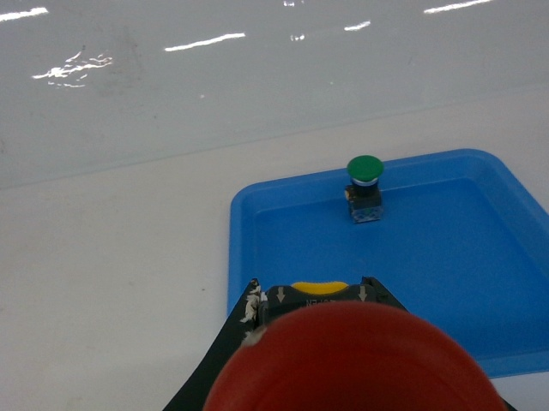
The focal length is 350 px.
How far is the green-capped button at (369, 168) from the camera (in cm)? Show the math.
Actual span ≈ 3.5 cm
Opposite edges: (347, 168), (383, 168)
Span in pixels = 383 - 347 = 36 px
Distance from the camera = focal length · actual span / span in pixels = 350 · 3.5 / 36 = 34.0 cm
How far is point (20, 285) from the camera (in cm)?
42.7
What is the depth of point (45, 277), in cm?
43.0
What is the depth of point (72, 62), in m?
0.511
